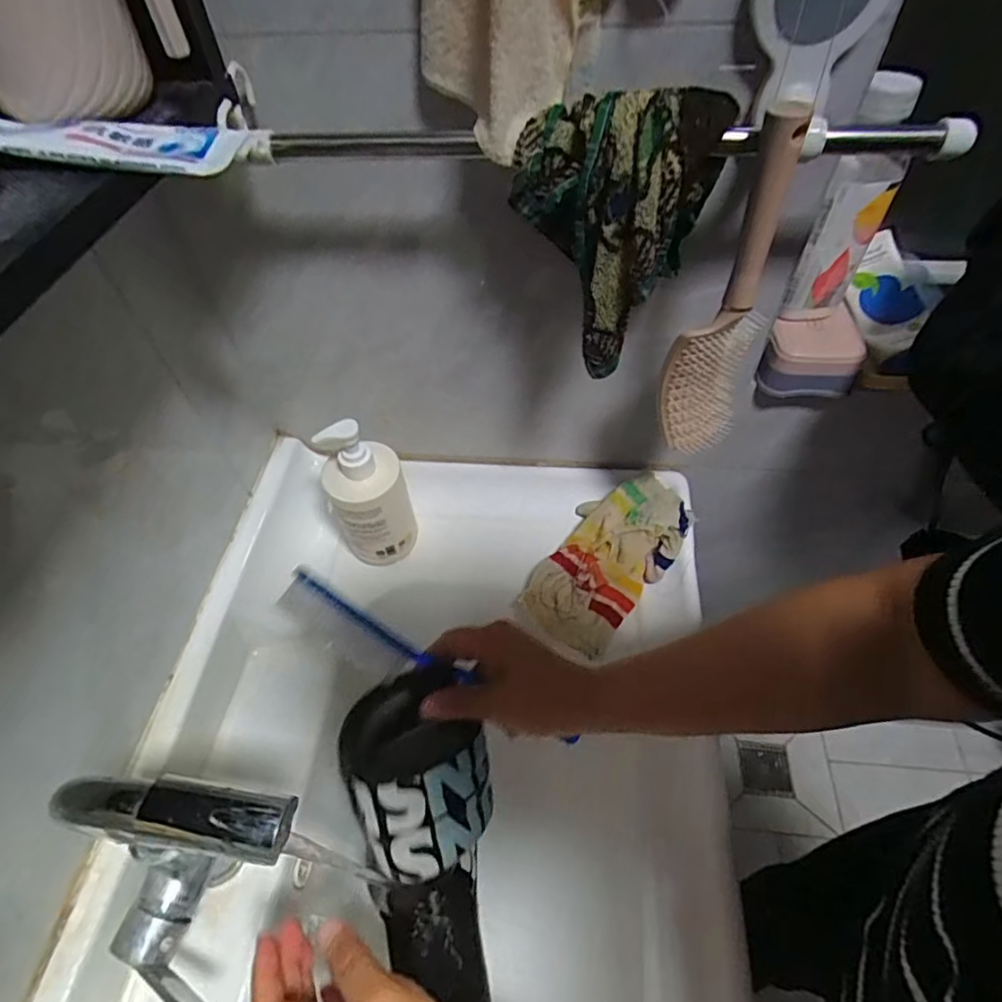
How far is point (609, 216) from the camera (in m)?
0.345
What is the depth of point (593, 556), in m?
0.584
